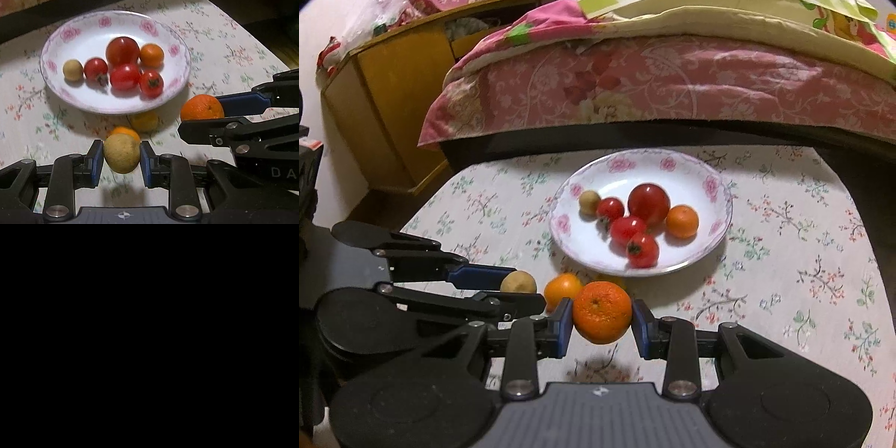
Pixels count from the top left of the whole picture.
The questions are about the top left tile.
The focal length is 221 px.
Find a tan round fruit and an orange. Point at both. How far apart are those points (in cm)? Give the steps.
Tan round fruit: at (72, 70), depth ≈ 24.9 cm
Orange: at (202, 108), depth ≈ 15.7 cm
Offset across the image ≈ 12.4 cm
Depth offset = 24.9 - 15.7 = 9.2 cm
Straight-line distance = sqrt(offset across the image^2 + depth offset^2) = sqrt(12.4^2 + 9.2^2) = 15.4 cm
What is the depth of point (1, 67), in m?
0.28
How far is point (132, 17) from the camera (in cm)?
31.8
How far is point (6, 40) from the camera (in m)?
0.31
